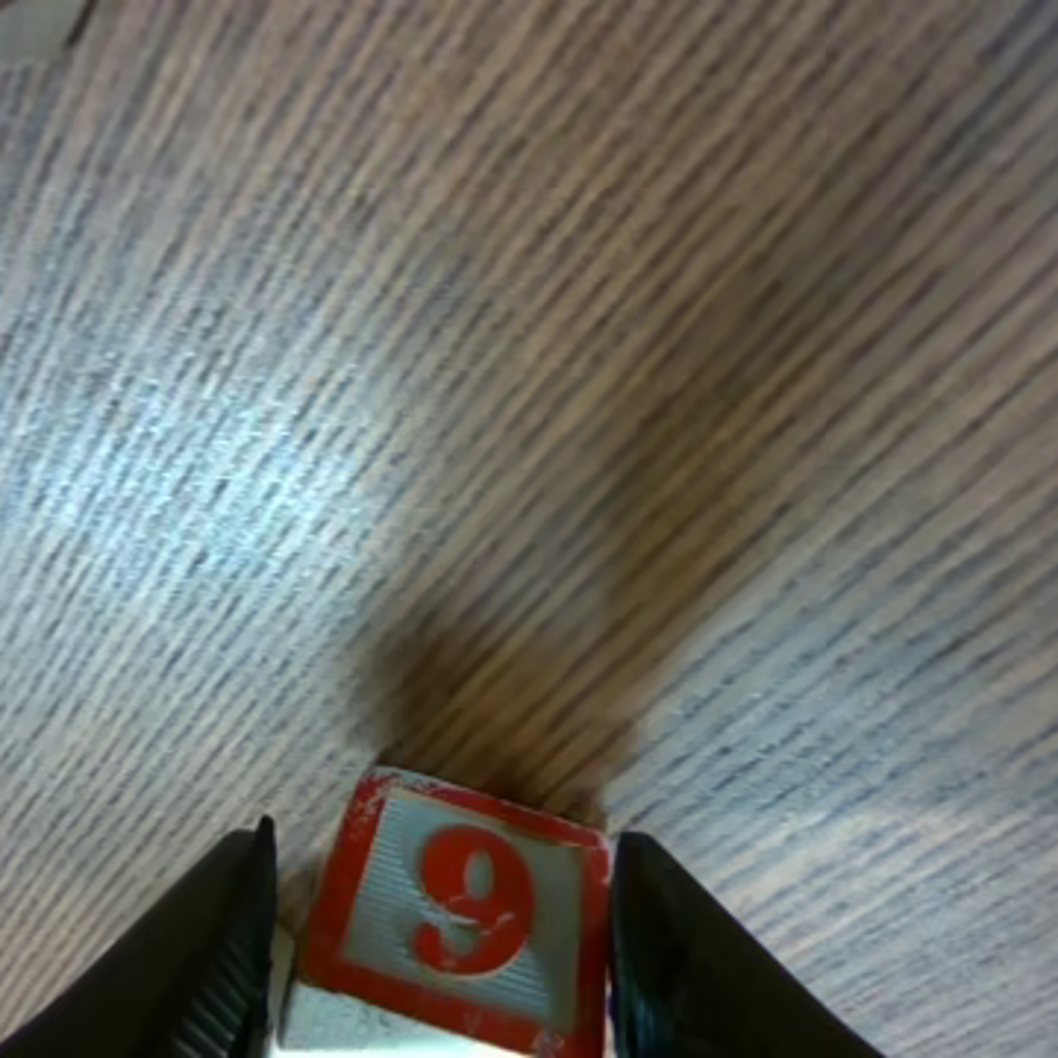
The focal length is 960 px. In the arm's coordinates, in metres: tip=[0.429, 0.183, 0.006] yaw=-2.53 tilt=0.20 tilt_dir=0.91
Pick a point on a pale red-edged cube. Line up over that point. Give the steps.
Pale red-edged cube: pixel (459, 912)
Going straight down, the gripper lands at: (438, 876)
Offset right in the picture ≈ 0.003 m
Offset up in the picture ≈ -0.001 m
Picture right, in the arm's axes = (cos(yaw), sin(yaw)) = (cos(-2.53), sin(-2.53)) = (-0.819, -0.574)
Picture up, in the arm's axes = (-sin(yaw), cos(yaw)) = (0.574, -0.819)
Move = offset right × picture right + offset up × picture up = 0.003 × (-0.819, -0.574) + (-0.001) × (0.574, -0.819) = (-0.003, -0.001) m
Target = tip + move = (0.429, 0.183) + (-0.003, -0.001) = (0.426, 0.182) m
Distance to move = √((-0.003)² + (-0.001)²) = 0.003 m
Lined up already (within 0.02 m)? 0.003 < 0.02, so yes
